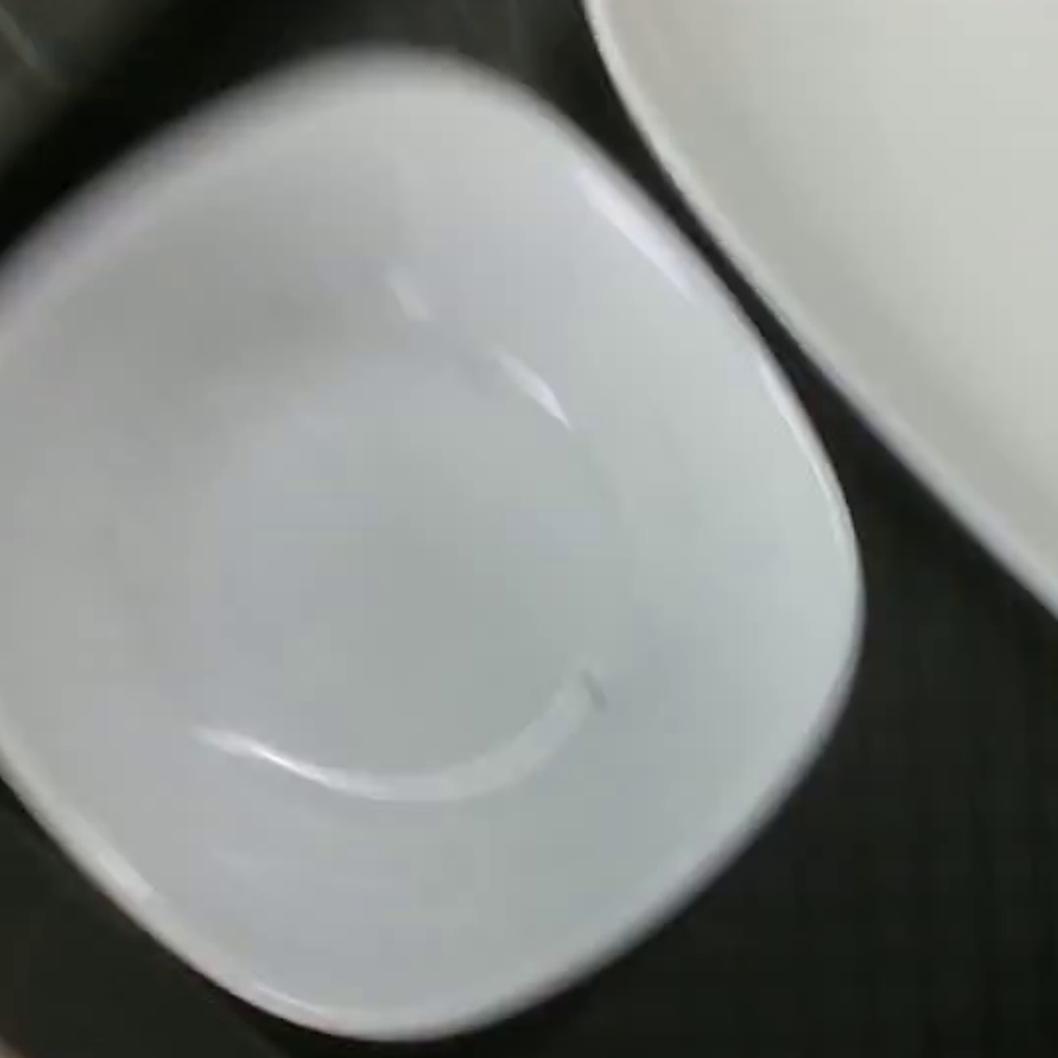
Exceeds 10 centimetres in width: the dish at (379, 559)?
Yep.
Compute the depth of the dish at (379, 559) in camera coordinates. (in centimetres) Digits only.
27.9
